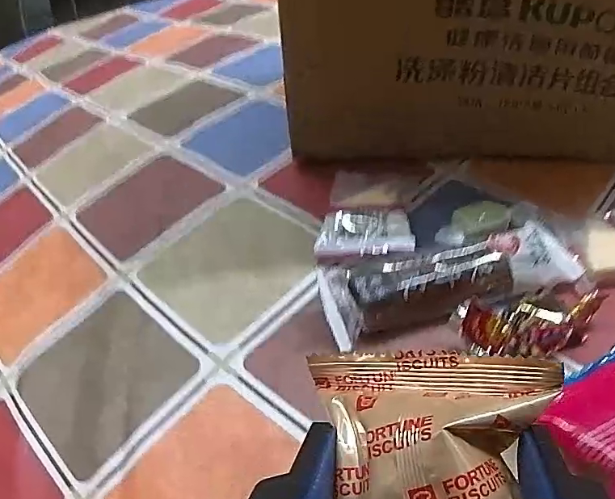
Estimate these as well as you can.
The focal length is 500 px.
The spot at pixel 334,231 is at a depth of 215 millimetres.
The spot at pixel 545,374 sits 109 millimetres from the camera.
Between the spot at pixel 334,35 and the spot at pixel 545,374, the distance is 166 millimetres.
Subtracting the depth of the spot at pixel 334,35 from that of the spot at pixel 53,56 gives 294 millimetres.
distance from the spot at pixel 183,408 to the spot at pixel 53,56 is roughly 507 millimetres
